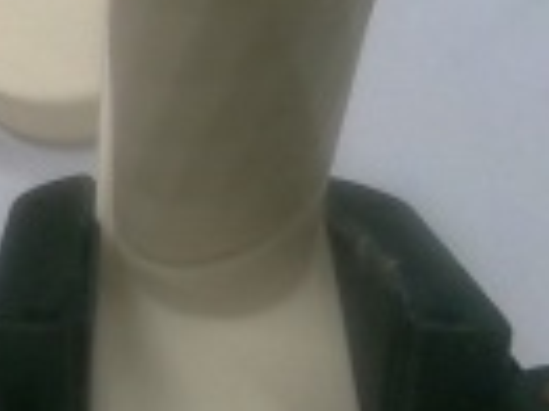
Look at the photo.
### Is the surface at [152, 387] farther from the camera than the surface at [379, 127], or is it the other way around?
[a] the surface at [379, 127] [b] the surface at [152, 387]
[a]

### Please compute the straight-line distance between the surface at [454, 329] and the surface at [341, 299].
1.9 centimetres

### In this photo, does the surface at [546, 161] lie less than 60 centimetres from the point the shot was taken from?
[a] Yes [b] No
[a]

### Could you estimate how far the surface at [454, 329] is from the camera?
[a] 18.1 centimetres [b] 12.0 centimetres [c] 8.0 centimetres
[c]

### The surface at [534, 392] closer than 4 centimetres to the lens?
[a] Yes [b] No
[b]

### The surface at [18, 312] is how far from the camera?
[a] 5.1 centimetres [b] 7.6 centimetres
[b]

